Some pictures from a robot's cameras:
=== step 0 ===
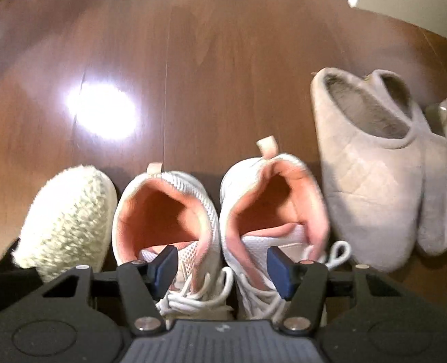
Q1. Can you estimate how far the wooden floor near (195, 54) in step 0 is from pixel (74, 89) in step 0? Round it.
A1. Best guess: 8 in.

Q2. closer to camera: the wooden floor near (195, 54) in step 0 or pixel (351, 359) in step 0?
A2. pixel (351, 359) in step 0

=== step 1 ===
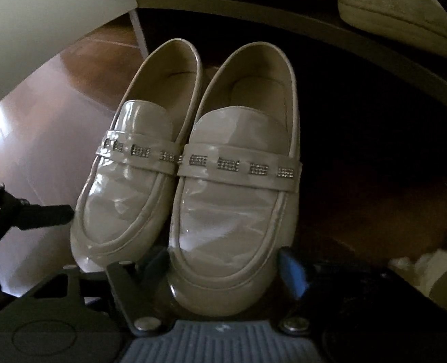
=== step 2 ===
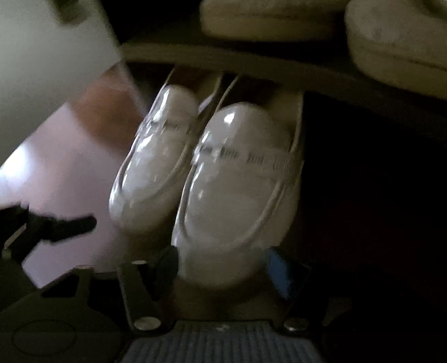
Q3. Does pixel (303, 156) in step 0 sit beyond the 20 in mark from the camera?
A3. no

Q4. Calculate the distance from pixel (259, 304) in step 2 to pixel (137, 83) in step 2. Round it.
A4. Looks like 9 in.

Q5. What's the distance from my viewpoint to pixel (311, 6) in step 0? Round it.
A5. It's roughly 16 in from the lens.

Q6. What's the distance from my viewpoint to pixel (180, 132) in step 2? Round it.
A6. 7 in.

